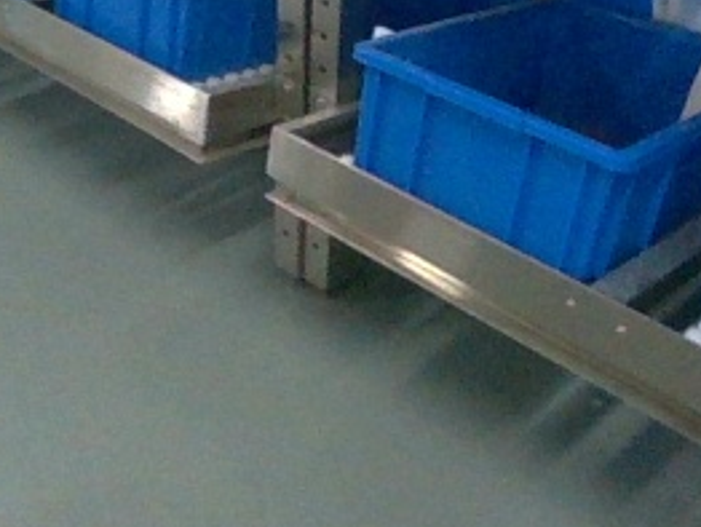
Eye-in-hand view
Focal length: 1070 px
Operator: Which is at less depth: the spot at pixel x=694, y=25 or the spot at pixel x=477, y=148? Format: JSON
Robot: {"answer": "spot at pixel x=477, y=148"}
Operator: How far is the spot at pixel x=239, y=22 to the spot at pixel x=573, y=52? Give it in m. Format: JSON
Robot: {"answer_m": 0.48}
Operator: By how much does the camera's distance to the spot at pixel x=309, y=183 exceed its distance to the spot at pixel x=654, y=191? Give it in m. Format: JSON
Robot: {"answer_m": 0.18}
Operator: Compute the depth of the spot at pixel x=515, y=290 in camera coordinates. Give it in m. Format: JSON
Robot: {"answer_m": 1.17}
Operator: distance from camera to the spot at pixel x=573, y=52? Give it in m. Format: JSON
Robot: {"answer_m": 1.53}
